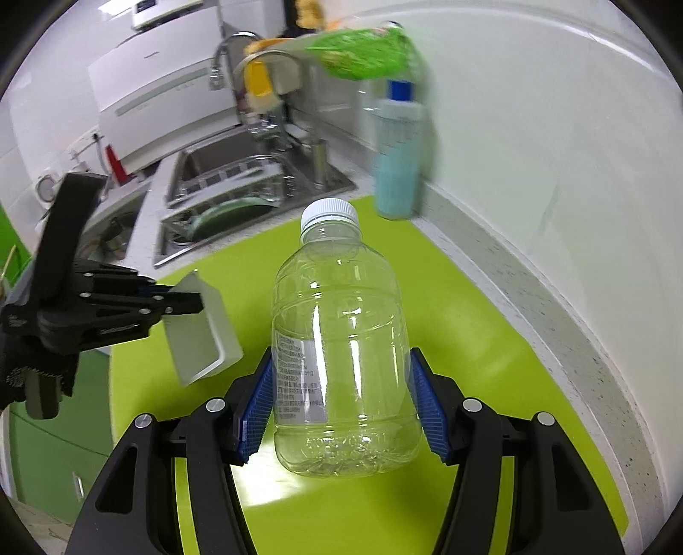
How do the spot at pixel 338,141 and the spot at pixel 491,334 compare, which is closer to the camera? spot at pixel 491,334
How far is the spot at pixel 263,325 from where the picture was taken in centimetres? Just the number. 29.1
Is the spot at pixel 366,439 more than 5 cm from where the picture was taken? Yes.
